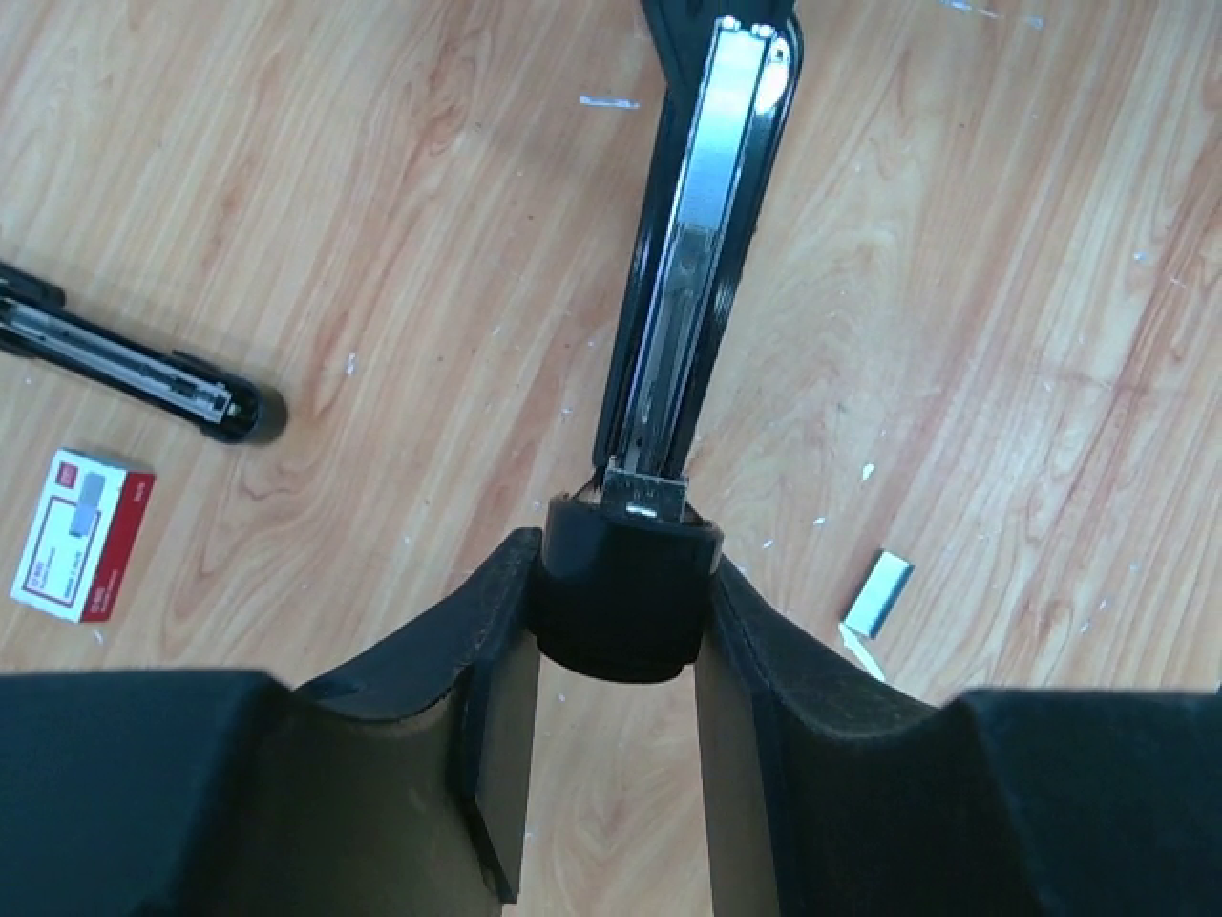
[request] how long is the red-and-white box located at (90, 505) actually, not in the image
In metres, please.
[reply] It measures roughly 0.069 meters.
[request] Set the gripper width for the red-and-white box located at (90, 505): how wide is it, in metres?
[reply] Close to 0.042 meters.
[request] Tell me how far into the scene the red-and-white box located at (90, 505) sits, measured from the camera. In metres, please.
[reply] About 0.317 meters.
